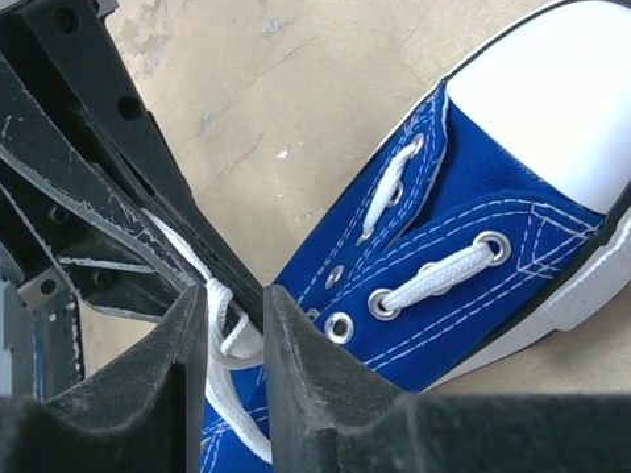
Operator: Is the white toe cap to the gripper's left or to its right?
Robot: right
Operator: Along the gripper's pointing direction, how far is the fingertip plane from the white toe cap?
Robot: 4.3 centimetres
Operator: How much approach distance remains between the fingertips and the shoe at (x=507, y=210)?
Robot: 1.8 centimetres
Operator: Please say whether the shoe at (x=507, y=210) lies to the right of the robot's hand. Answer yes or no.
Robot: yes
